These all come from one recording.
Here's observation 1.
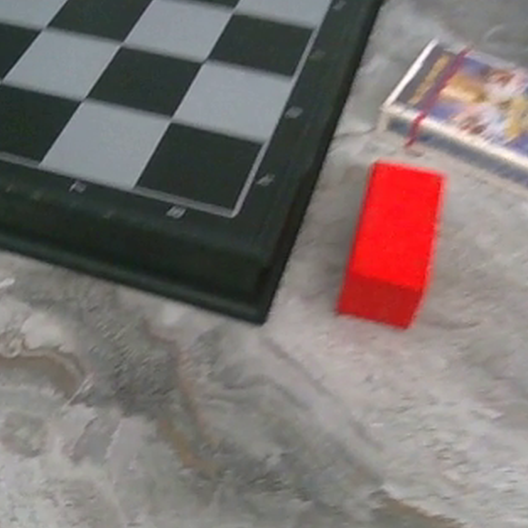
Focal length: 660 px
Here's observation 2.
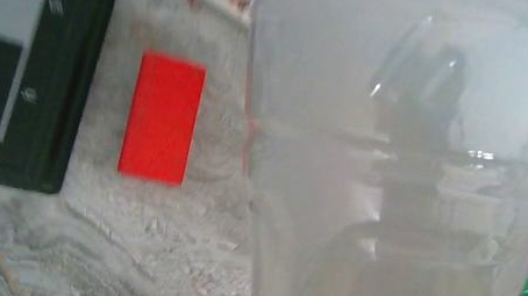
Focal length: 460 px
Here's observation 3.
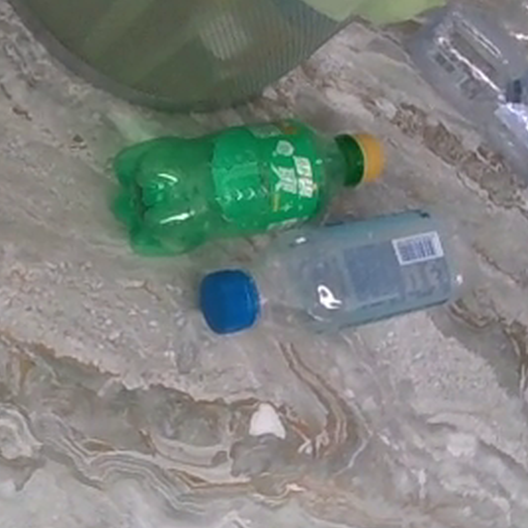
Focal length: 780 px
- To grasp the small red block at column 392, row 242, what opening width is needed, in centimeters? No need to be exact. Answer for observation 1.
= 3
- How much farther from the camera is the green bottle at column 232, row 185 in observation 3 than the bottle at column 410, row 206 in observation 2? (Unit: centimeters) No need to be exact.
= 32
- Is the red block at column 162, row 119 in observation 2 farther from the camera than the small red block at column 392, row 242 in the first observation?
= No
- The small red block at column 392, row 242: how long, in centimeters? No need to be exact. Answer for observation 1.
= 7
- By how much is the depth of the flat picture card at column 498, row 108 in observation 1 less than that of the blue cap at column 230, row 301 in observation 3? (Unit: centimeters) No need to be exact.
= 9
